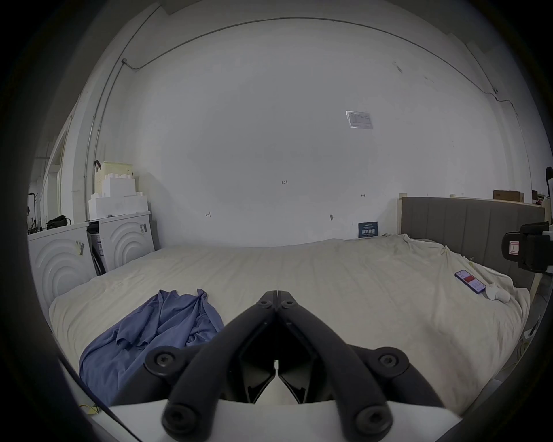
Operator: Looking at this photo, what's the depth of point <245, 244>? Tell me briefly.
Robot: It's 126.4 cm away.
Operator: Is point <149, 296> more in the foreground than point <329, 135>?
Robot: yes
Operator: Give the depth of point <253, 91> relative to the camera. Tell me briefly.
Robot: The depth is 108.7 cm.
Operator: From the camera, how far is point <133, 203>? Tell me briefly.
Robot: 104.0 cm or so.
Operator: In this picture, how far from the camera is point <265, 132>? Tell me briefly.
Robot: About 113.9 cm from the camera.
Operator: distance point <253, 91> and point <392, 224>
Tell me briefly.
Robot: About 161.8 cm, straight-line.
